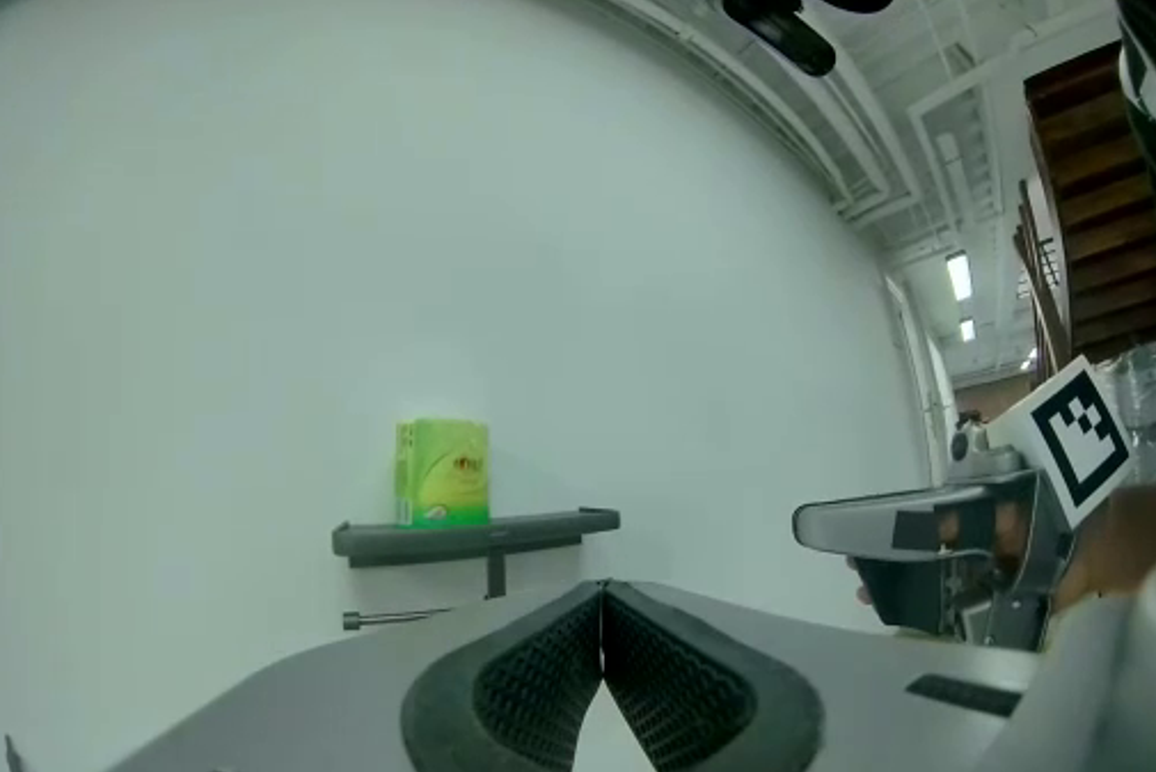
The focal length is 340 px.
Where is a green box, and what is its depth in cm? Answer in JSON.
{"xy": [442, 482], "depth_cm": 28.8}
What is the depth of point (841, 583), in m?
0.863
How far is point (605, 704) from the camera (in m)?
0.417
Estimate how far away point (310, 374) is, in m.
0.308
